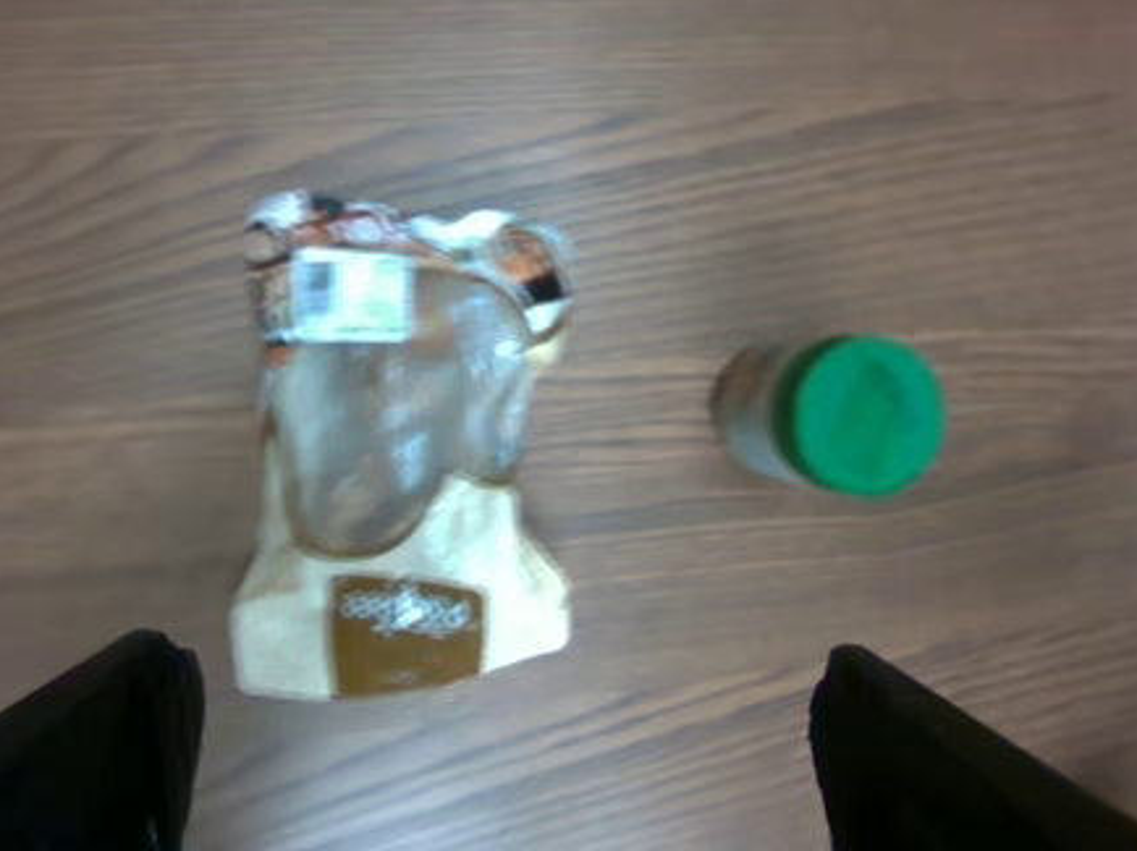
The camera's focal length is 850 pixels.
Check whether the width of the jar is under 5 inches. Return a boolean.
true
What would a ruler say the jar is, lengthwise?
about 4.1 inches
